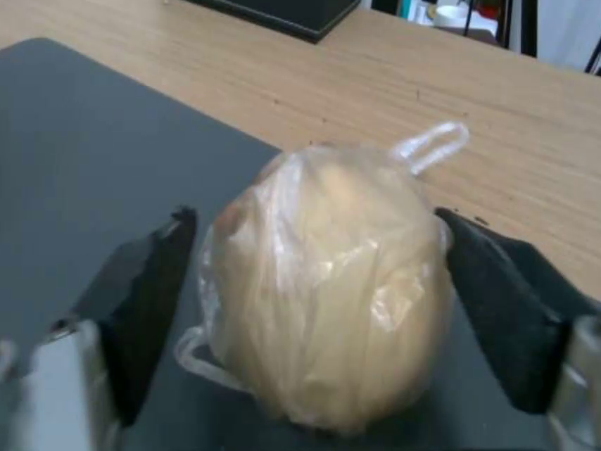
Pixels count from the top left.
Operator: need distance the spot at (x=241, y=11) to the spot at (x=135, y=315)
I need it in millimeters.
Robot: ~309 mm
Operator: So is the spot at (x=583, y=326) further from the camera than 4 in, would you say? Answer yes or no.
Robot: no
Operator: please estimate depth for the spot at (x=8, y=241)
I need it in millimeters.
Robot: Maybe 142 mm.
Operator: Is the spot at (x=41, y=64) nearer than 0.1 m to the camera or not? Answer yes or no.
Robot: no
